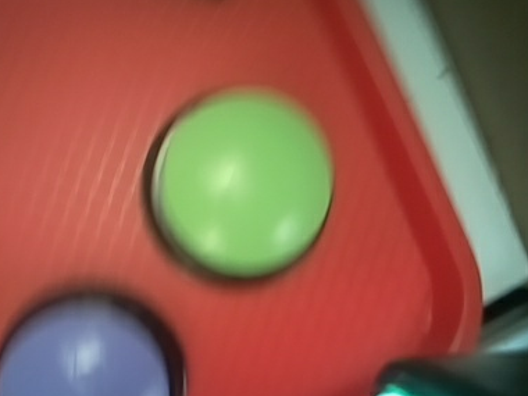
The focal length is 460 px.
Which side of the image has the lavender button near <91, 386> in it, right or left?
Answer:
Left
Which has less clearance from the photo's top edge, the lavender button near <91, 386> or the green button near <242, 192>?
Answer:
The green button
Suppose this picture is shown in a mirrored, selfie-style preview. Does the lavender button near <91, 386> appear on the left or right side of the green button near <242, 192>?
Answer:
Right
